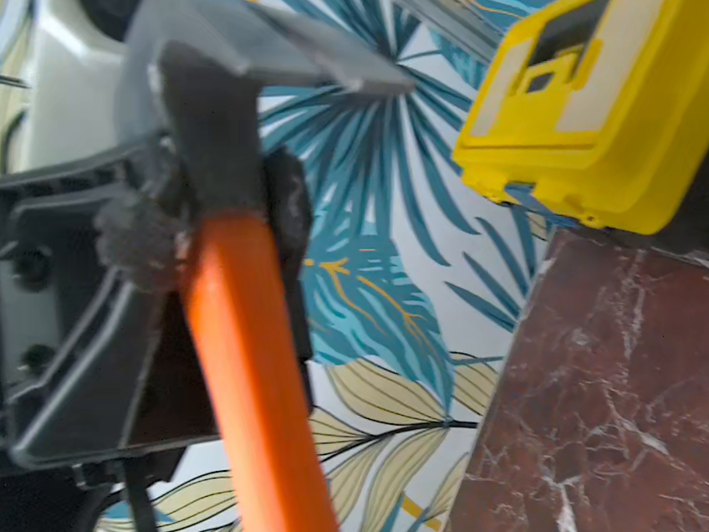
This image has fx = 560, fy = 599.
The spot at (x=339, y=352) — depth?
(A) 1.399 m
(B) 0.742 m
(B)
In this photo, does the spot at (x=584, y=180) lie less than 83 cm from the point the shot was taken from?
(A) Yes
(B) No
(A)
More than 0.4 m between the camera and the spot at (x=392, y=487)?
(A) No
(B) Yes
(B)
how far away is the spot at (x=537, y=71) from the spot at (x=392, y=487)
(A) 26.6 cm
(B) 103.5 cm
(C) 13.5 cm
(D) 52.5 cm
(D)
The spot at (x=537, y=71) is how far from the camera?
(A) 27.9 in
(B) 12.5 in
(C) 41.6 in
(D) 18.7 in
(D)
